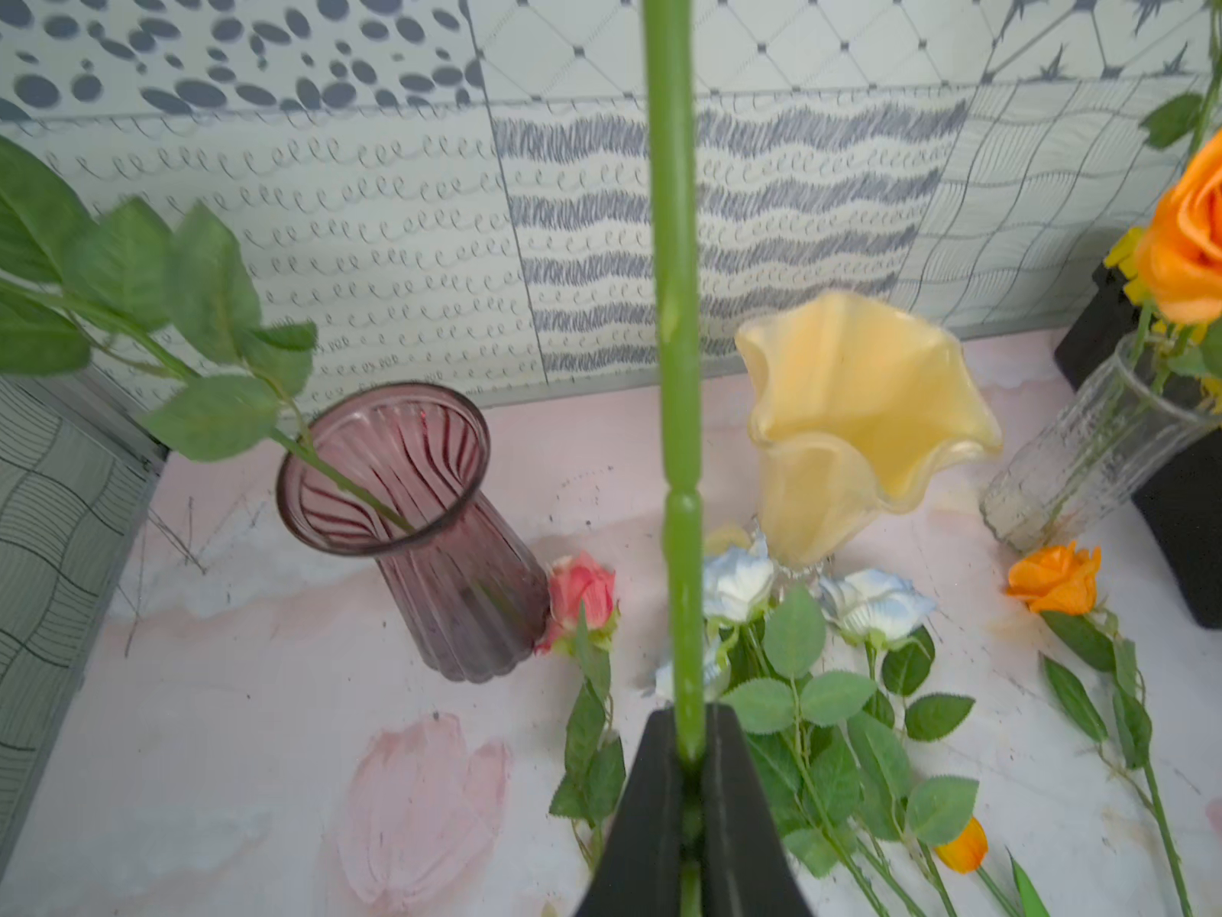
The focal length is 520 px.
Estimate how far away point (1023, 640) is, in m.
0.44
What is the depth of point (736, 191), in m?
0.47
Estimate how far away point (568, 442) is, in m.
0.53
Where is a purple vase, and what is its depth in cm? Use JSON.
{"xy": [405, 437], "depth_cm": 29.1}
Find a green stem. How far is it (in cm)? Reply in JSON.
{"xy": [1174, 861], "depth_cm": 34.8}
